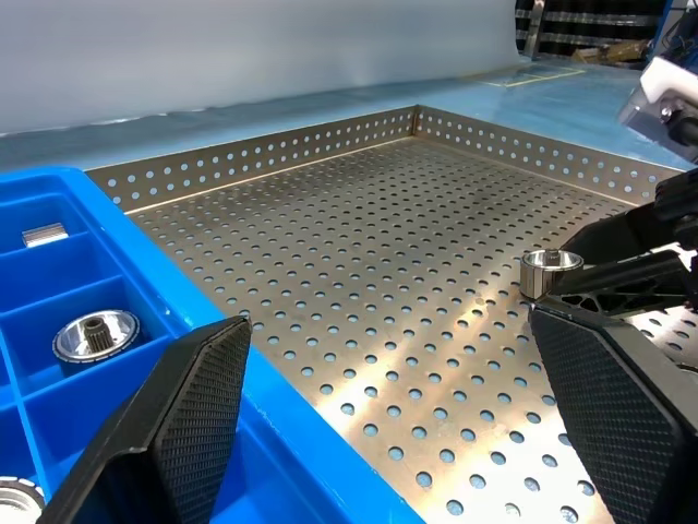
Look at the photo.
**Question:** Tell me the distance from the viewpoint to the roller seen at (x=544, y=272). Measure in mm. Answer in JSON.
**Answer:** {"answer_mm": 268}

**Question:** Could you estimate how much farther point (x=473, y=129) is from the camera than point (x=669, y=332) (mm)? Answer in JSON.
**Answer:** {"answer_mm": 262}

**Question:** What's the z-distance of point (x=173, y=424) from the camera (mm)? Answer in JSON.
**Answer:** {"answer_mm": 65}

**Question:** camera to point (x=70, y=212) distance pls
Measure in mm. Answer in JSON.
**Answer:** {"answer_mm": 265}

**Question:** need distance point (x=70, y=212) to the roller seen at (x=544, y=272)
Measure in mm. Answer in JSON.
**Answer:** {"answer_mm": 299}

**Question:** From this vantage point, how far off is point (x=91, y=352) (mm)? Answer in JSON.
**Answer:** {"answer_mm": 184}

